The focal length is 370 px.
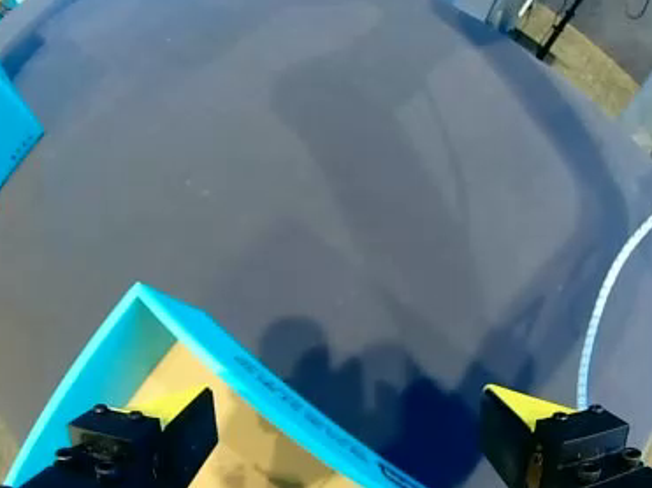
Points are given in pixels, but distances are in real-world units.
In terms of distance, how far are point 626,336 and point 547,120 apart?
340 millimetres

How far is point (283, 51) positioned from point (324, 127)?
0.155 metres

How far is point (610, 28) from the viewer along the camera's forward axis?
56.88 inches

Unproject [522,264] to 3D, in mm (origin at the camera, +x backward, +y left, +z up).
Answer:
(-401, -235, -24)

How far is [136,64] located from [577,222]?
2.290 feet

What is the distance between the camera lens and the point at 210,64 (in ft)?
1.590

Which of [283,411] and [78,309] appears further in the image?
[78,309]

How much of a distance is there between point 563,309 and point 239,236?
396mm

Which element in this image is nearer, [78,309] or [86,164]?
[78,309]

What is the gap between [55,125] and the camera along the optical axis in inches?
17.91

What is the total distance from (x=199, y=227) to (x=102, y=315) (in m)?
0.158

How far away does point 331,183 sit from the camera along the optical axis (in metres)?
0.426

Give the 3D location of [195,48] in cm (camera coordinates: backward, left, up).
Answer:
(-49.6, 20.6, 30.3)

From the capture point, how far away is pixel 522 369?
362 millimetres

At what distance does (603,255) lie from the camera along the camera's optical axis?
40.7 cm

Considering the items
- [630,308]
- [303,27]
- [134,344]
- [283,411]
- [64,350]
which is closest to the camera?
[283,411]

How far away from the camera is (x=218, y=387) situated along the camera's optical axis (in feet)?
1.145

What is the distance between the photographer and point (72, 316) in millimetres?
370

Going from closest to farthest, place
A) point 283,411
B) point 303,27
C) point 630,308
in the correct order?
point 283,411, point 630,308, point 303,27

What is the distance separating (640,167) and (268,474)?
0.715m

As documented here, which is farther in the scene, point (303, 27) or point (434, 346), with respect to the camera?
point (303, 27)

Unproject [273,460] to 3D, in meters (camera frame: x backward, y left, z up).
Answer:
(-0.327, 0.056, -0.218)

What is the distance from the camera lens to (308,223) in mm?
410
